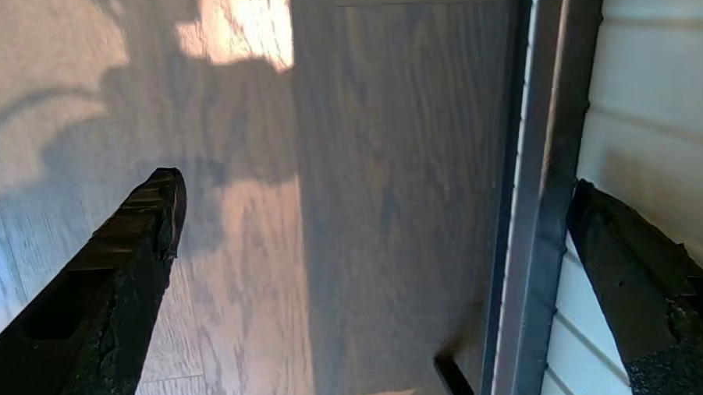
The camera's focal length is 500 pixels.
Prompt: What is the depth value of the spot at column 76, row 75? Use millimeters. Number only.
Response: 349

Prompt: please estimate depth for the spot at column 361, row 357
Use millimeters. Number only.
Response: 484

Prompt: What distance is the handle bar @ column 546, row 173 from the camera at? Use millimeters. Number only.
Response: 148

Prompt: Taking depth into account, what's the distance between the handle bar @ column 546, row 173 and the spot at column 301, row 233? Use millimeters. Number only.
Response: 298

Prompt: the camera and the spot at column 118, row 160 more than 700mm apart? True or false?
Response: False

